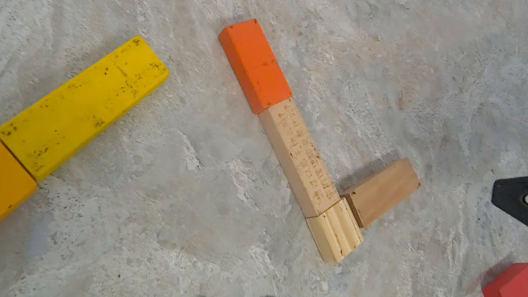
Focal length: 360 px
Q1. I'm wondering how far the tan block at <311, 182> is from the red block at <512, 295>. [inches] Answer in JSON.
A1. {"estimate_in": 8.4}

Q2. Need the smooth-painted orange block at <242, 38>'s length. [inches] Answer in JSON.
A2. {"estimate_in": 2.3}

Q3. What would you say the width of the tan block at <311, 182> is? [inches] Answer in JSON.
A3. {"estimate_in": 1.1}

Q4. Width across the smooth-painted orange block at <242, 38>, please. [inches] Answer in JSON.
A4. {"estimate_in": 1.2}

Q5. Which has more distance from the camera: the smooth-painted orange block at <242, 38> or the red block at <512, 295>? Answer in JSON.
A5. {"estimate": "red block"}

